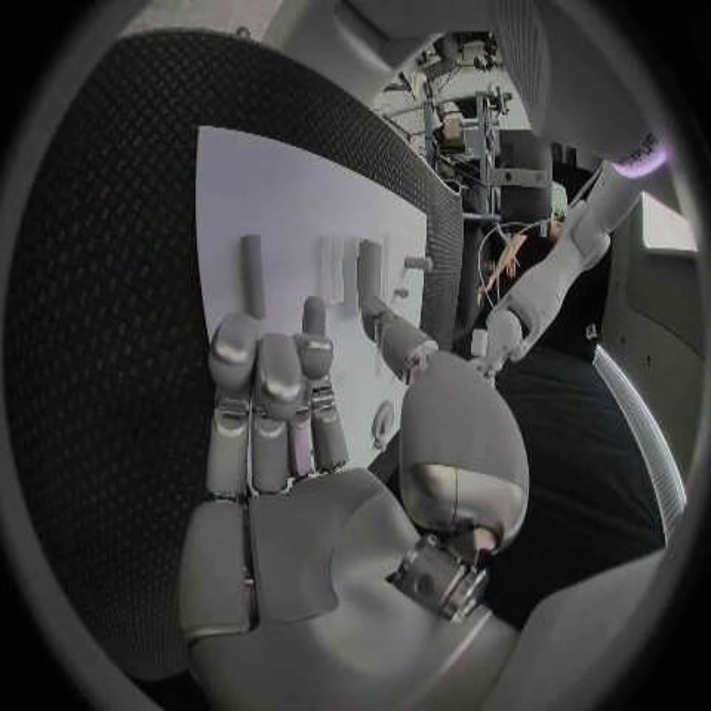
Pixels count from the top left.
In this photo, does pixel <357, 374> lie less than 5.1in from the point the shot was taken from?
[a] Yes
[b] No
[b] No
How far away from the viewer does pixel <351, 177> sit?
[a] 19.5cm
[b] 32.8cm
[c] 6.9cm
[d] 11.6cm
[a] 19.5cm
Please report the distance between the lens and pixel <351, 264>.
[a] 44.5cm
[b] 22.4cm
[b] 22.4cm
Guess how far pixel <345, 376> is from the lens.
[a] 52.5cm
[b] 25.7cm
[b] 25.7cm
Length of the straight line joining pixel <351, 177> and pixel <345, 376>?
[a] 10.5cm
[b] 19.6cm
[b] 19.6cm
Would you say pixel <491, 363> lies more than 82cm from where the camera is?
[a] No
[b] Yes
[a] No
